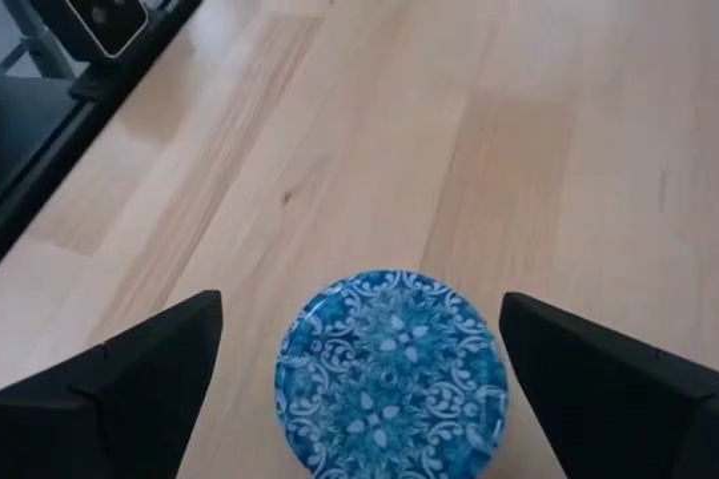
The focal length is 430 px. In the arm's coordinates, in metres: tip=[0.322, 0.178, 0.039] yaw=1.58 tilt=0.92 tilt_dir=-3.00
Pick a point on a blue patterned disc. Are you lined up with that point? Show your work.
Blue patterned disc: pixel (393, 375)
Spot straight below the gripper: (370, 324)
Error right in the image ~ 0.005 m
Error up in the image ~ -0.013 m
Image right, in the arm's axes = (cos(yaw), sin(yaw)) = (cos(1.58), sin(1.58)) = (-0.009, 1.000)
Image up, in the arm's axes = (-sin(yaw), cos(yaw)) = (-1.000, -0.009)
Move = error right * image right + error up * image up = 0.005 * (-0.009, 1.000) + (-0.013) * (-1.000, -0.009) = (0.013, 0.005) m
New position = tip + move = (0.322, 0.178) + (0.013, 0.005) = (0.335, 0.183) m
Length of the move = sqrt(0.013**2 + 0.005**2) = 0.014 m
Lined up (within 0.02 m)? 0.014 < 0.02, so yes
